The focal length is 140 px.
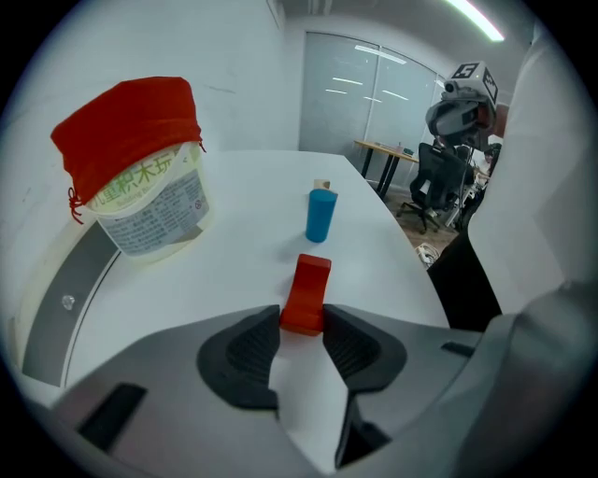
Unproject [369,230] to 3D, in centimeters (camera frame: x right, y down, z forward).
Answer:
(10.6, -1.1, 19.8)

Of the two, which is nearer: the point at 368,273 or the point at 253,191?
the point at 368,273

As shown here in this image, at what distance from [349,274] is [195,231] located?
20.0 centimetres

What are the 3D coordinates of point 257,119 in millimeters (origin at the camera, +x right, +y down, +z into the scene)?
(-322, -907, 872)

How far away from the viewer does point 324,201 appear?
0.134 m

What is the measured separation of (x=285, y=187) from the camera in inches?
11.12

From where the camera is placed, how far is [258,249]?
0.527 feet

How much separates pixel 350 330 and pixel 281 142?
210.2 centimetres

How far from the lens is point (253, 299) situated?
0.119 m

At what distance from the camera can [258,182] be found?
0.294 metres

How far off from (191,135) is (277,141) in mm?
1715

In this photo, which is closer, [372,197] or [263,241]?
[263,241]

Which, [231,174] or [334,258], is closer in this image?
[334,258]

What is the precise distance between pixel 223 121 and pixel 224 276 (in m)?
0.798

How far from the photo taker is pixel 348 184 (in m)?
0.319

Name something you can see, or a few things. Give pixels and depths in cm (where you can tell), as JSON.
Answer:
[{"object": "white worktop", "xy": [244, 262], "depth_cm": 14.6}, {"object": "red block", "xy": [308, 285], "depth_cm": 12.1}, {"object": "blue cylinder", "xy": [321, 215], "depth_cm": 14.5}, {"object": "container", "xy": [154, 209]}]

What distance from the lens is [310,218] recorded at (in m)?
0.153

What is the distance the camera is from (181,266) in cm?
13.3
